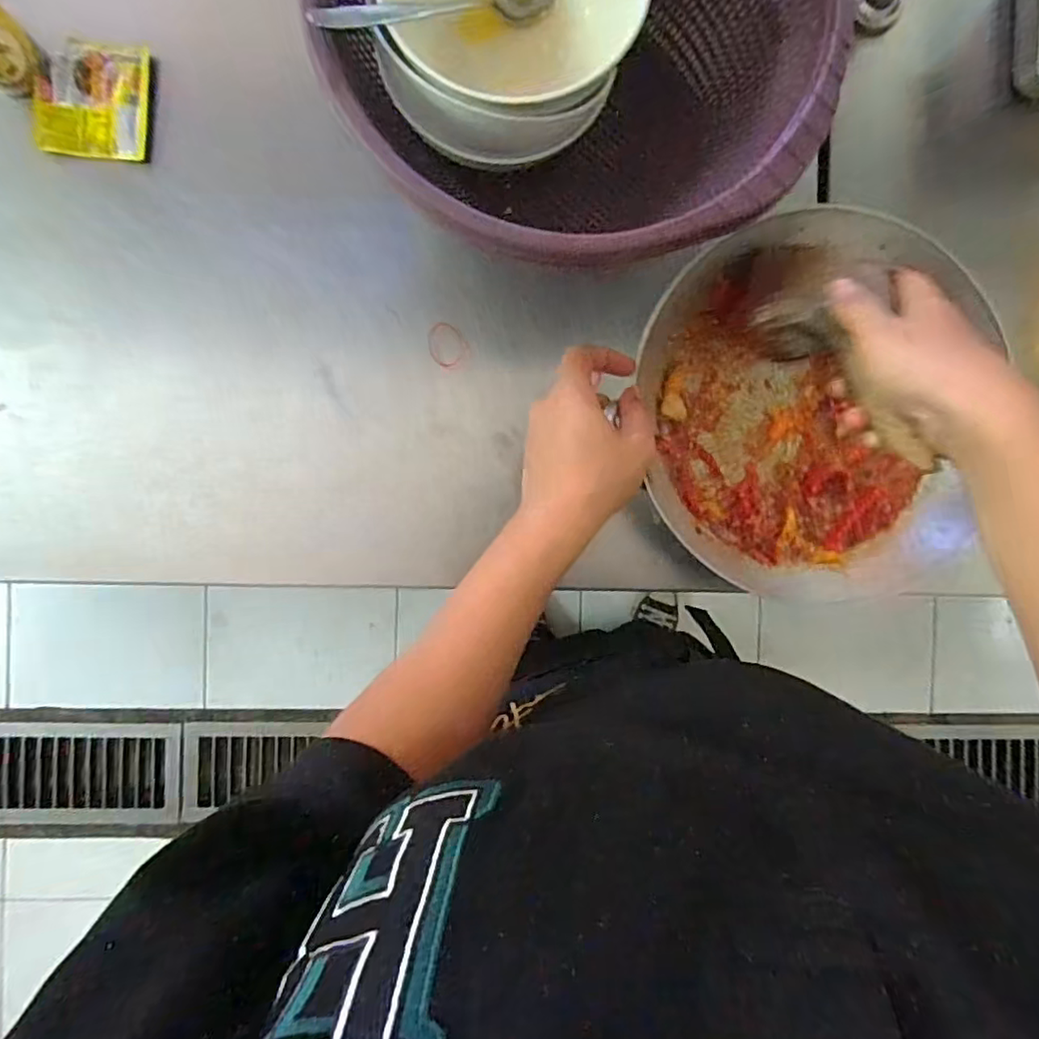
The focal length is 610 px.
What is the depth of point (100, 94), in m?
0.457
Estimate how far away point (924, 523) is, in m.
0.407
